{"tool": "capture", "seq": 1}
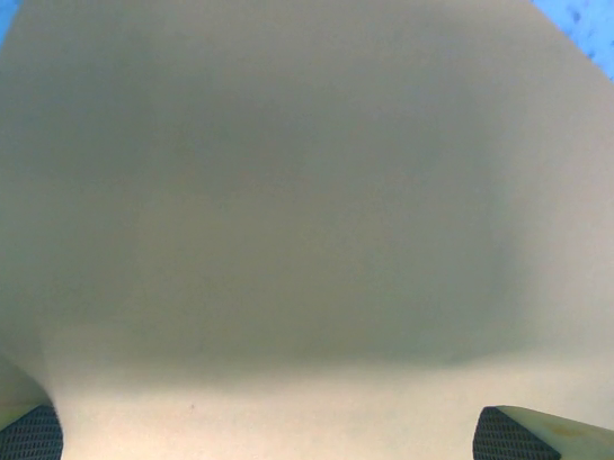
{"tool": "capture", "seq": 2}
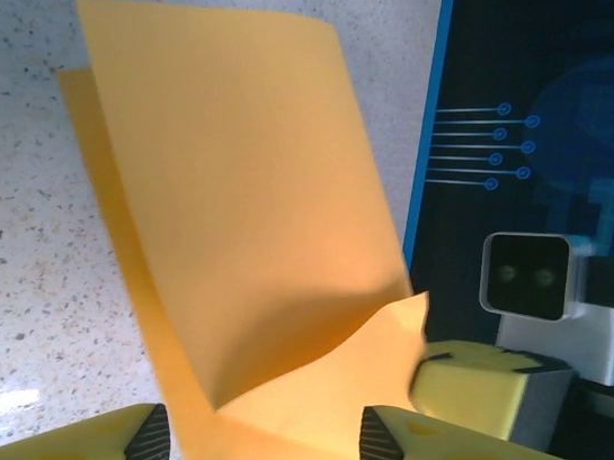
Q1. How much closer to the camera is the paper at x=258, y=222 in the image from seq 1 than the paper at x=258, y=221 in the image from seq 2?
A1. 0.043 metres.

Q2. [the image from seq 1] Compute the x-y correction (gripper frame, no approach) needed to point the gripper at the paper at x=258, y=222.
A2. Left 0.001 metres and up 0.040 metres.

